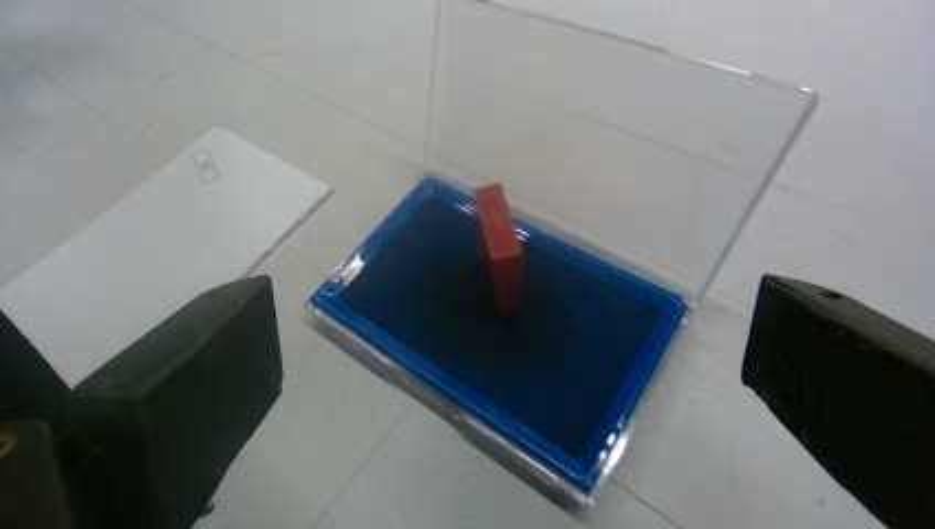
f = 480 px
Does the red stamp span more than 3 cm in width?
[1] Yes
[2] No
[2]
Taking the blue ink pad case @ (x=497, y=340) as the starting point, is the red stamp up or down in the frame?
[1] up
[2] down
[1]
